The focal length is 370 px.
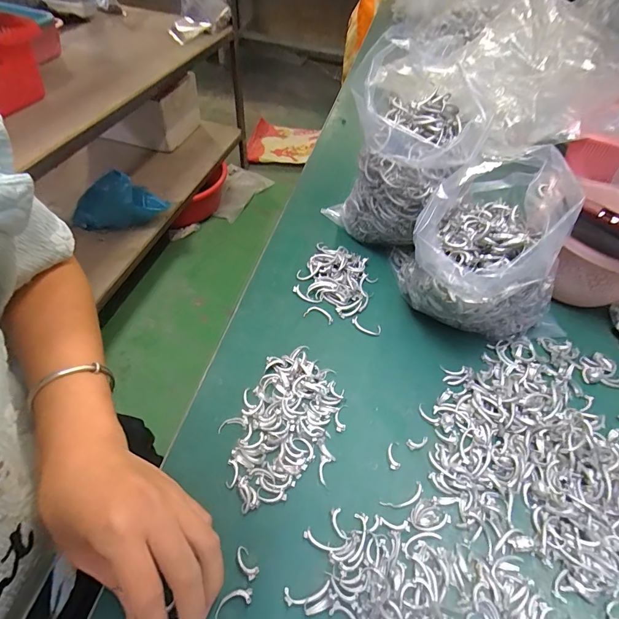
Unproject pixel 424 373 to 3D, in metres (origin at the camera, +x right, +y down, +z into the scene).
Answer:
(0.108, 0.059, 0.350)

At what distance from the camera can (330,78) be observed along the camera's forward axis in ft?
7.601

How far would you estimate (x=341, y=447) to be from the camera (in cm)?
30.0

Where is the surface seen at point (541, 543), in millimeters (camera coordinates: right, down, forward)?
(162, 164, 262)

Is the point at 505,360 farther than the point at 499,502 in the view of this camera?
Yes

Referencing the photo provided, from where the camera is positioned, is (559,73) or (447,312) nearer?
(447,312)

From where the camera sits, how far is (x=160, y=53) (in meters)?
1.175

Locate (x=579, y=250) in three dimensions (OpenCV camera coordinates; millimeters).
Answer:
(249, -54, 345)

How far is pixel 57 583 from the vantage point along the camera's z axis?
0.930 feet

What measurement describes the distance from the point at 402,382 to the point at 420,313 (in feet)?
0.281

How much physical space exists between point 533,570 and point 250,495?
0.201 meters

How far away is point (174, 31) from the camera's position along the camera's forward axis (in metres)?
1.244

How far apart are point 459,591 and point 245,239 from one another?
138.7cm

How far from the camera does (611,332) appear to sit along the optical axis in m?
0.407

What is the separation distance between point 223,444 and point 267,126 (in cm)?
204.1

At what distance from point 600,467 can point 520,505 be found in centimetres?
7.3

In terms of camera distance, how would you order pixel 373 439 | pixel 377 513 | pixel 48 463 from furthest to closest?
1. pixel 373 439
2. pixel 377 513
3. pixel 48 463

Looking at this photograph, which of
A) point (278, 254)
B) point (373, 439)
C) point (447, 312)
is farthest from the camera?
point (278, 254)

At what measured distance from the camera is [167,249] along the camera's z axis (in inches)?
55.72

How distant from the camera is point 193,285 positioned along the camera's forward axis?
1.346m

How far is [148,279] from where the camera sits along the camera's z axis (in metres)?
1.342

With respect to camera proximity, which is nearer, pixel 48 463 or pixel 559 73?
pixel 48 463

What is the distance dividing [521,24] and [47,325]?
30.20 inches
